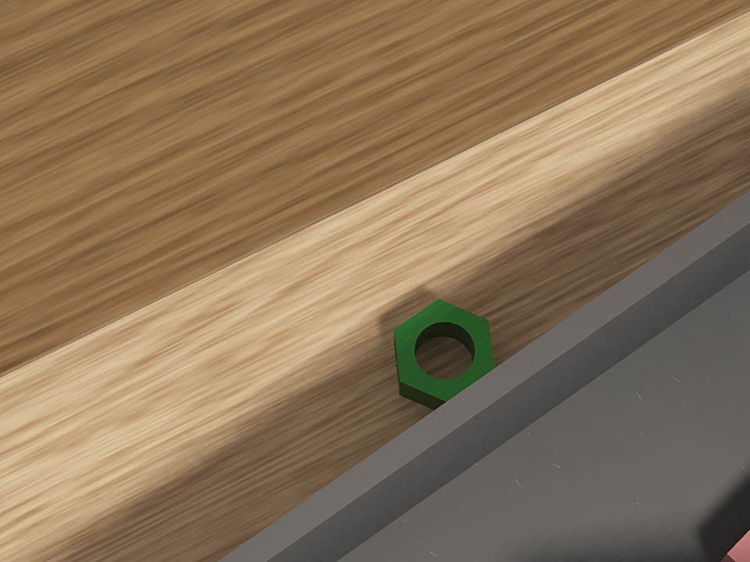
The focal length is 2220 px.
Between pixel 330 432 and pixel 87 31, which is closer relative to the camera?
pixel 330 432

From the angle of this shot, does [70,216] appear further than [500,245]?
Yes

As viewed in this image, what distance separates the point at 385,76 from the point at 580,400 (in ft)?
3.018

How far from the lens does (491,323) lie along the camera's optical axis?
0.765 meters

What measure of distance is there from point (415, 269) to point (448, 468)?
82 millimetres

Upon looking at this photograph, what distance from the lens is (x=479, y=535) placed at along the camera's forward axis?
2.424ft

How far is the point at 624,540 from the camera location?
73.9 cm

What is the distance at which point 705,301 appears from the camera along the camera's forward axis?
0.765m

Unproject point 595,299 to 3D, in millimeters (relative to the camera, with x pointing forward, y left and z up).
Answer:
(690, -69, -6)

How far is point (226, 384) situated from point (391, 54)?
0.924 meters

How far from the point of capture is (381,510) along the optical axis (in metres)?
0.711

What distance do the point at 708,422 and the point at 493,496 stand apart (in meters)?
0.078

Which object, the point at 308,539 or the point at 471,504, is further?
the point at 471,504

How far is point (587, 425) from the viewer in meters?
0.751

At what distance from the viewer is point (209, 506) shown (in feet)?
2.443

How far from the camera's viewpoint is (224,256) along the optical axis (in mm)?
1606

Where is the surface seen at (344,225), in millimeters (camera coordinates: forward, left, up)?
(777, 11, 19)
